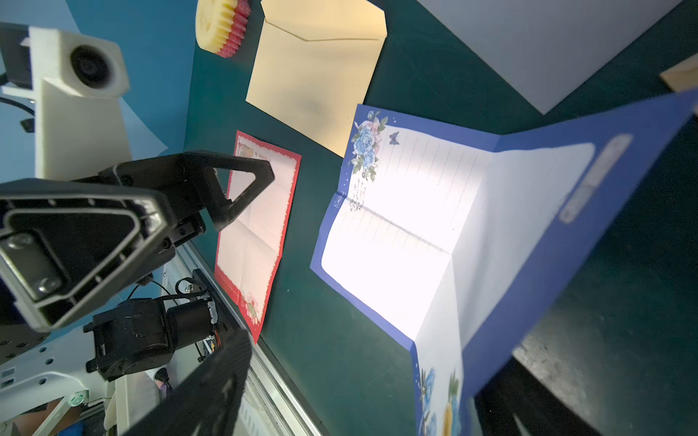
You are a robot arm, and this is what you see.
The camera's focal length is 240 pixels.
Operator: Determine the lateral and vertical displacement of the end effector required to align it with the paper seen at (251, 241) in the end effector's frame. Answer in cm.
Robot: left: 14.6, then down: 11.6
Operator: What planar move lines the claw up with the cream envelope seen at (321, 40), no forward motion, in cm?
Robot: left: 3.3, then up: 11.9
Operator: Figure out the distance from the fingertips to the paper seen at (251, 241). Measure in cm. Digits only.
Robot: 30.1
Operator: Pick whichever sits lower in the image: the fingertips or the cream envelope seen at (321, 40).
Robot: the fingertips
